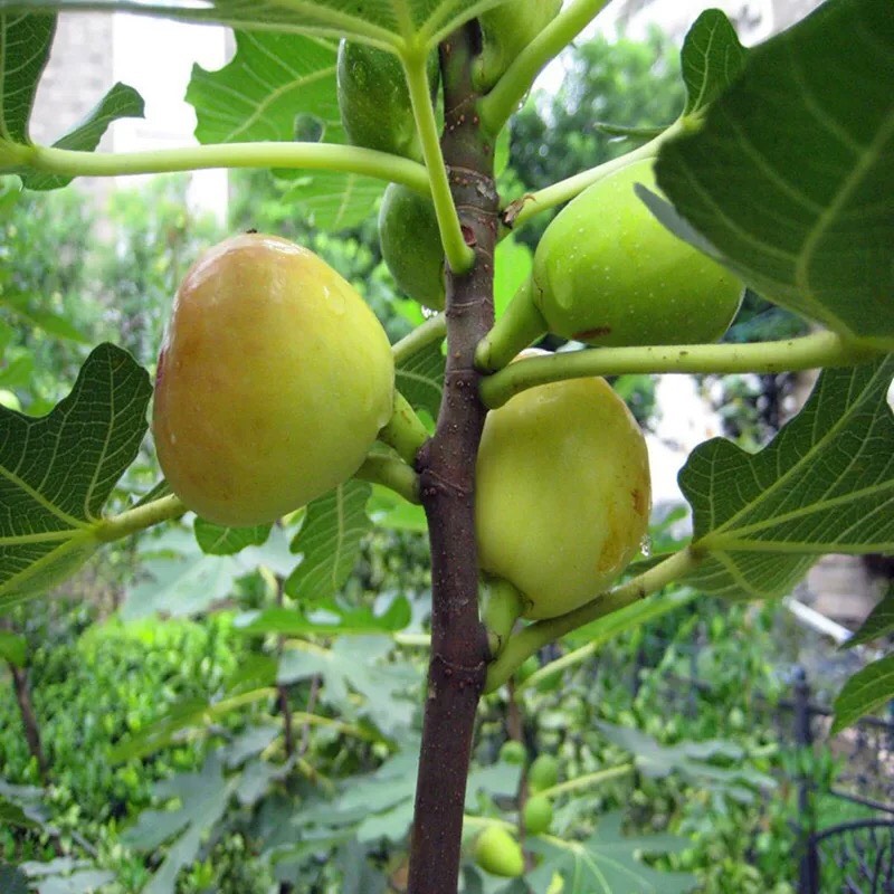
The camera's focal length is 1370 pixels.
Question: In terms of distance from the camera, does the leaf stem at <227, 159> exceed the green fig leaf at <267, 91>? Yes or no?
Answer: no

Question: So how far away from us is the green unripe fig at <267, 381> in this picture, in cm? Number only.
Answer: 25.9

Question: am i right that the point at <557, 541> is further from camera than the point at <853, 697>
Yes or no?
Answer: no

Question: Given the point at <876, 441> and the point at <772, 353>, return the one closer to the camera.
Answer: point at <772, 353>

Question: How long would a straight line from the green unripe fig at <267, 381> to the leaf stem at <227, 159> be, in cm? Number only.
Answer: 5.4

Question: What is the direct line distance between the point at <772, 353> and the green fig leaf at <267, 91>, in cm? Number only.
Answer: 19.1

